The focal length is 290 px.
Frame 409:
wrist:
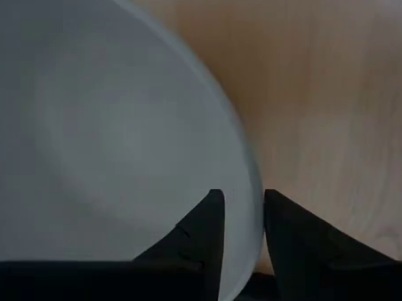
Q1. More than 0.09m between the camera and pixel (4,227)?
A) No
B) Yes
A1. B

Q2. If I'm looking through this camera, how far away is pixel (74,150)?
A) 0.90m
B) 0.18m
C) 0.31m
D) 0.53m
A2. B

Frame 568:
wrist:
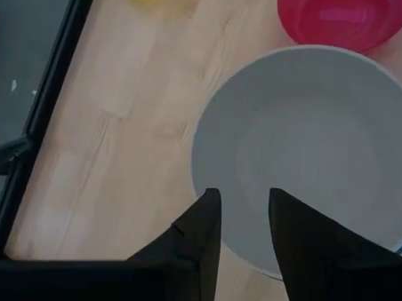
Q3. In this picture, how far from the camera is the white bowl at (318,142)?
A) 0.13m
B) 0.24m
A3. B

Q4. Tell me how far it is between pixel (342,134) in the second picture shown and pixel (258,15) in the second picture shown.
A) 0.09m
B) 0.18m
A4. B

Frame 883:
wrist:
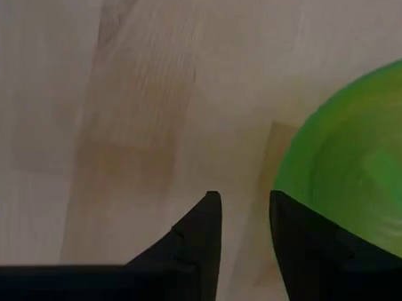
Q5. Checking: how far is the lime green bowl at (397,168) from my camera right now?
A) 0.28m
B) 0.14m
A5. B

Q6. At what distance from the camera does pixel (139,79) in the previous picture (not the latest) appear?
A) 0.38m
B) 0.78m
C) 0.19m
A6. A

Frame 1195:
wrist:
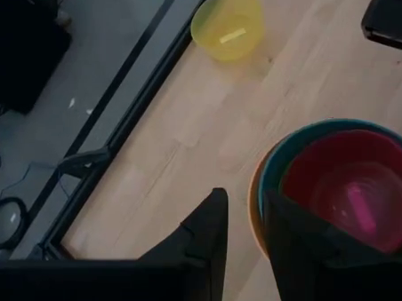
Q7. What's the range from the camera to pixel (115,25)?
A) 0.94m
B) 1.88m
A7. B

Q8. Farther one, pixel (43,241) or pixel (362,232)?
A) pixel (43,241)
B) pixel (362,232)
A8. A

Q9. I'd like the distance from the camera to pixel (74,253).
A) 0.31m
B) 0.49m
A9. B

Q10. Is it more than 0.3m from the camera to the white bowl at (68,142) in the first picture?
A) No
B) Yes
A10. A

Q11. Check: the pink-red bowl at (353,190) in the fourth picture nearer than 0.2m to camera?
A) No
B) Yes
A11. A

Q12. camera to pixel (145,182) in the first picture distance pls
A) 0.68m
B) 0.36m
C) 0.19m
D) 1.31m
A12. C

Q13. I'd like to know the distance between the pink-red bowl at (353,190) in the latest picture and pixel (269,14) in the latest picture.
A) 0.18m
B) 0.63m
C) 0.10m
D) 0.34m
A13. D

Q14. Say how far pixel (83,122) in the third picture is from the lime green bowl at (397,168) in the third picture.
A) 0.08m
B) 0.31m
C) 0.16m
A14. C

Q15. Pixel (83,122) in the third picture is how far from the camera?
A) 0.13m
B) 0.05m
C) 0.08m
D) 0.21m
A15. A

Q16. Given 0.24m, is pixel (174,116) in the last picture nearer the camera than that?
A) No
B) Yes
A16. A

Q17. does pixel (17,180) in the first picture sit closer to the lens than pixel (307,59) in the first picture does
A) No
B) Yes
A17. A

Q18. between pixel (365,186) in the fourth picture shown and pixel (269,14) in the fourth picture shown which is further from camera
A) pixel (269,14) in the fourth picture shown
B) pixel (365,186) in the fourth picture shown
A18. A

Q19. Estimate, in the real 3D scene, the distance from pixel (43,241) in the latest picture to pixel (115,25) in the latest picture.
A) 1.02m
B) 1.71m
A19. B

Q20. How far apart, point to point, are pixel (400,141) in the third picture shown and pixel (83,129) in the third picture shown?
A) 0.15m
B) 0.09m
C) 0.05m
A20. A

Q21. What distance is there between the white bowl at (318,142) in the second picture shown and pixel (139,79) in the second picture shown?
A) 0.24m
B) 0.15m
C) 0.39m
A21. A

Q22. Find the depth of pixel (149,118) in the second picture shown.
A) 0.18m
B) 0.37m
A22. B

